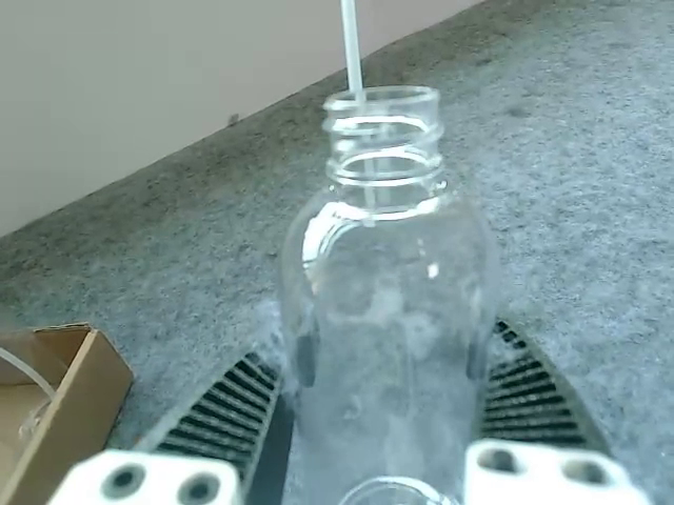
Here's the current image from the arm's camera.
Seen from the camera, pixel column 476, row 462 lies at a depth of 75 mm.
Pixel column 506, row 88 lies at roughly 419 mm from the camera.
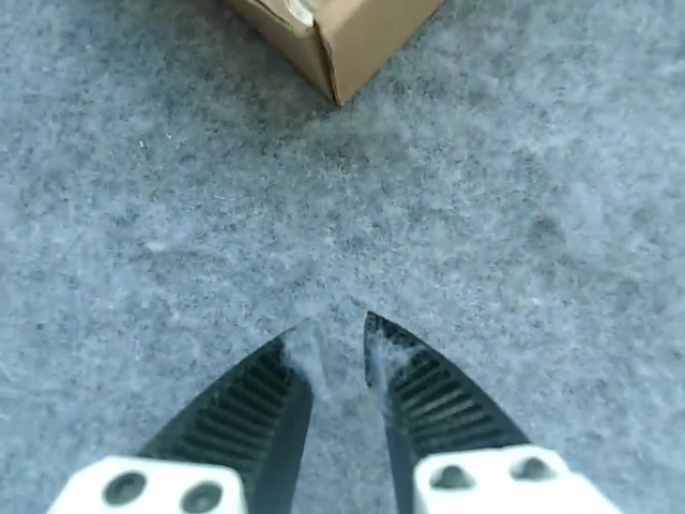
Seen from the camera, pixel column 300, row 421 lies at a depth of 107 mm.
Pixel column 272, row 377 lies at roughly 108 mm from the camera.
